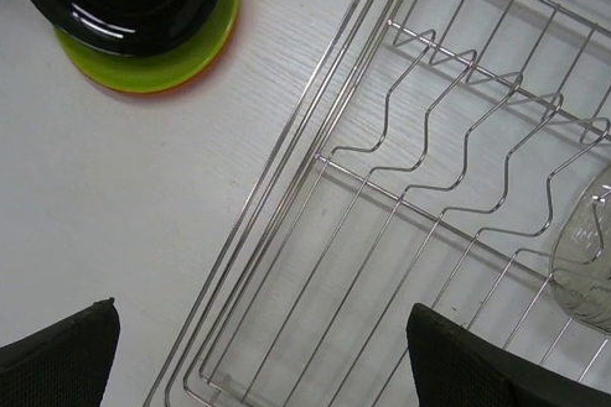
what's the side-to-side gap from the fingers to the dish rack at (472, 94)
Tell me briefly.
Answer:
I'd say 15.0 cm to the right.
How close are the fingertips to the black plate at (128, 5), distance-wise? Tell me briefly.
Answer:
31.8 cm, roughly.
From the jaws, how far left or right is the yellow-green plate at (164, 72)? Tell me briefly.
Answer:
8.6 cm to the left or so.
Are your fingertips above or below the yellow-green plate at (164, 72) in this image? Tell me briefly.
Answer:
The fingertips appear below the yellow-green plate at (164, 72) in the image.
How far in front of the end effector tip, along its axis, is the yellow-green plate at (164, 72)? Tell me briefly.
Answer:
Approx. 26.5 cm.
